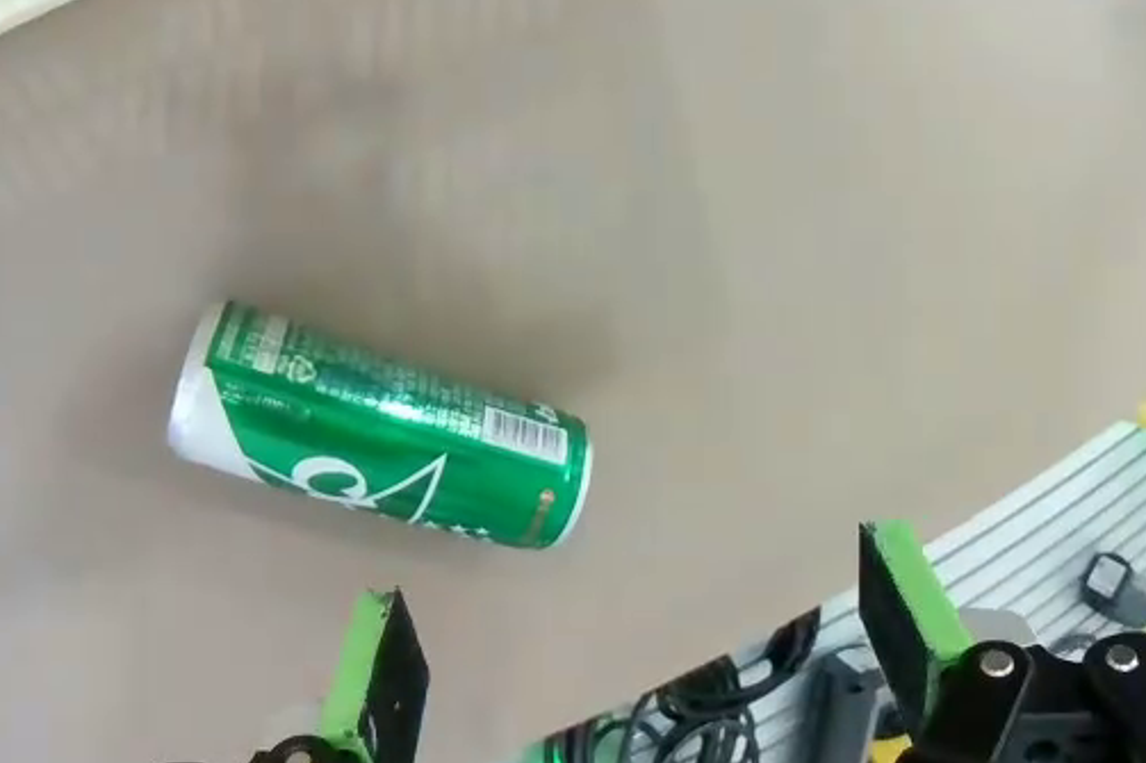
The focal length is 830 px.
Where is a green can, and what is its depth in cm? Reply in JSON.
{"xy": [288, 408], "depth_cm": 23.4}
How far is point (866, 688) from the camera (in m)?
0.52
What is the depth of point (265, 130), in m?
0.26
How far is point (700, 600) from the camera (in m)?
0.36
